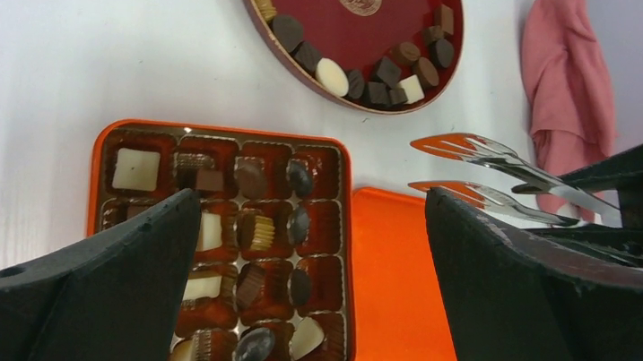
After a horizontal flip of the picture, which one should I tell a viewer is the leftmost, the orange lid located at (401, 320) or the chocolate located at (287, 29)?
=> the orange lid
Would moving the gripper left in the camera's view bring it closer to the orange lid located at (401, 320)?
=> no
